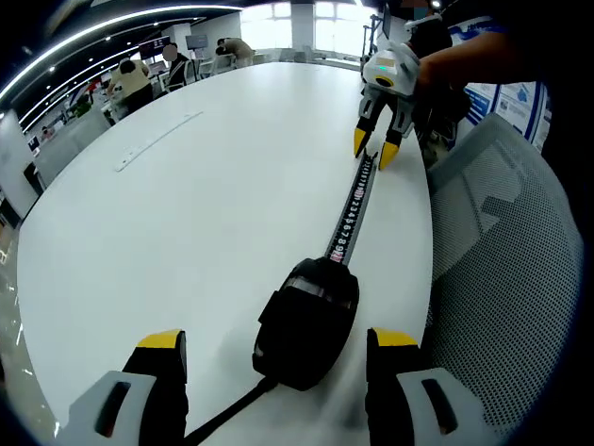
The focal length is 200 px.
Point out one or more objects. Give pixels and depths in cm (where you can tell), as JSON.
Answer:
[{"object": "grey mesh chair", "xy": [523, 277]}, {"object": "white power strip", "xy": [156, 140], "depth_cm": 39.5}, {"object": "black tape measure case", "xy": [308, 321], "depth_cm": 8.8}]

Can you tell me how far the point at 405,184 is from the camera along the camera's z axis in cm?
27.3

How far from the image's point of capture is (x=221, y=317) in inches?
6.20

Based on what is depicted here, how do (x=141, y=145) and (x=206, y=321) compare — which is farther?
(x=141, y=145)

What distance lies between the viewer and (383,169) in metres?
0.293

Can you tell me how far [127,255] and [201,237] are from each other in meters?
0.117

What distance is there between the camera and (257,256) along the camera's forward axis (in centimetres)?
19.8

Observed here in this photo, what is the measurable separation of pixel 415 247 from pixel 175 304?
27.0 cm

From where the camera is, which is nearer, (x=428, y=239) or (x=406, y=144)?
(x=428, y=239)

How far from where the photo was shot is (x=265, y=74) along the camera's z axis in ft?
2.799

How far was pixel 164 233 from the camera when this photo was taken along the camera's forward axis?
0.214 m

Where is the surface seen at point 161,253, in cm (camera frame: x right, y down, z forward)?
(-16.1, 3.4, 19.7)

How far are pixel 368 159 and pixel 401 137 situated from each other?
0.229 ft

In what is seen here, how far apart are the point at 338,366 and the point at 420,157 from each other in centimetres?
38.2

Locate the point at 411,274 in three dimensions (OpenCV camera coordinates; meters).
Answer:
(0.124, 0.054, 0.184)

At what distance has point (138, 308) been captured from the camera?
15.2cm

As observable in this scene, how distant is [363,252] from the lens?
0.202 metres

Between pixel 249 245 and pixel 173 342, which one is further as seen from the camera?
pixel 249 245
